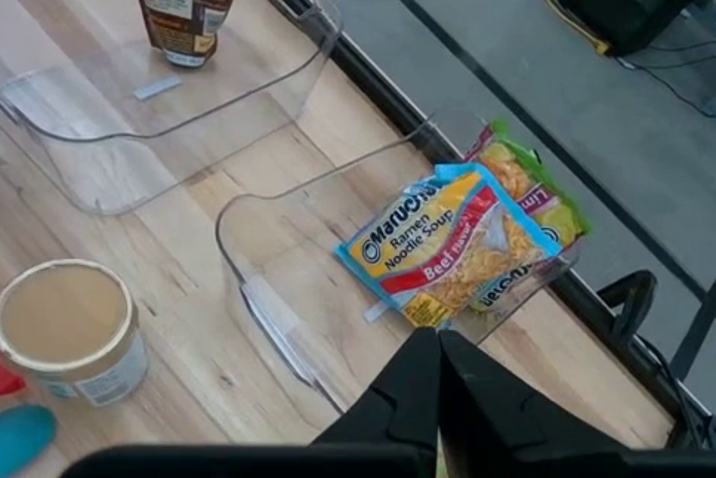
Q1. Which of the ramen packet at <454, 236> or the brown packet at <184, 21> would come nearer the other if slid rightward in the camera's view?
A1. The brown packet.

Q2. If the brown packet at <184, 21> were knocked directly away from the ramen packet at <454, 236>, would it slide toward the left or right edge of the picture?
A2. Left.

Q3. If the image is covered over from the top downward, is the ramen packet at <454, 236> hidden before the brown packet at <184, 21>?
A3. No.

